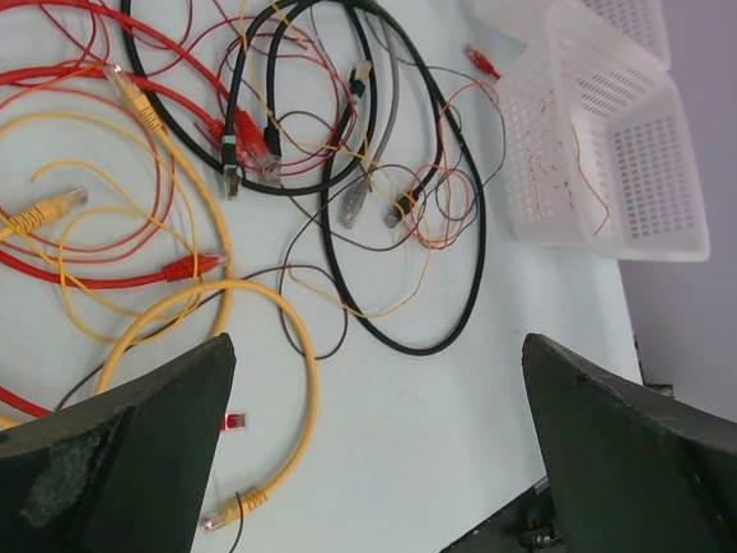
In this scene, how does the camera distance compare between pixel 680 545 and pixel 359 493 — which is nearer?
pixel 680 545

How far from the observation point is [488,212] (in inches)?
21.35

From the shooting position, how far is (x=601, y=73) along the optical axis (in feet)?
2.04

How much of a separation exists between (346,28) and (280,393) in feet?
1.07

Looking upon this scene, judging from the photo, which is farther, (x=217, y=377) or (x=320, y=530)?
(x=320, y=530)

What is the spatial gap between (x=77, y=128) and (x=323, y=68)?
207 millimetres

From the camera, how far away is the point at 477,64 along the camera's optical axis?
1.857 feet

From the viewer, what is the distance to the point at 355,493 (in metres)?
0.39

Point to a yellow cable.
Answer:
(313,400)

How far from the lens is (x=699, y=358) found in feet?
2.33

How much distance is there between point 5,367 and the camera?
270 millimetres

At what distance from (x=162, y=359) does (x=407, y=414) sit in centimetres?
21.3

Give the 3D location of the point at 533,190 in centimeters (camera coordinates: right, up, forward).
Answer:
(17.3, 9.0, 51.6)

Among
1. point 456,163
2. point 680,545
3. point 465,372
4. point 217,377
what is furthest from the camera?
point 456,163

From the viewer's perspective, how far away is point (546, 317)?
1.901ft

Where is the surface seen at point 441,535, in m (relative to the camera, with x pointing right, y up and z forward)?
(0.065, -0.231, 0.434)

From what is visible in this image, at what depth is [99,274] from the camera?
11.98 inches

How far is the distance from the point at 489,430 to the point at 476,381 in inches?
2.02
